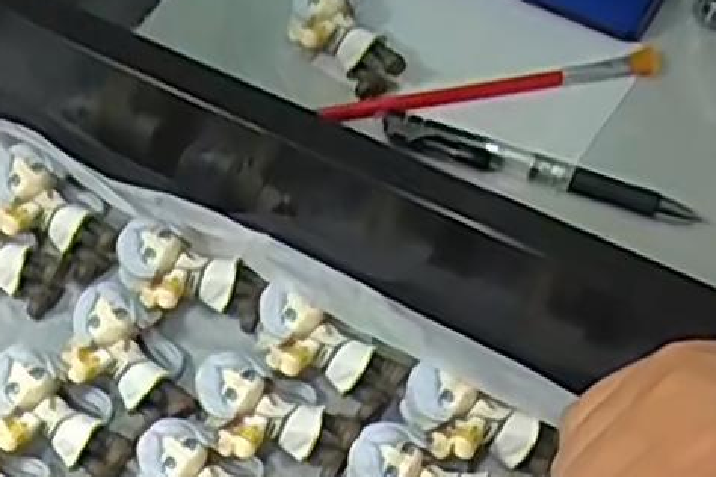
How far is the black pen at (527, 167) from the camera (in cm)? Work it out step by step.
Edges: (381, 124), (701, 221)
Real size parallel to the image plane ≈ 14.6 cm
Apparent size = √((701 − 381)² + (221 − 124)²) = 334 px
Focal length ≈ 1010 px
Depth = focal length × real size / apparent size = 1010 × 14.6 / 334 = 44.1 cm
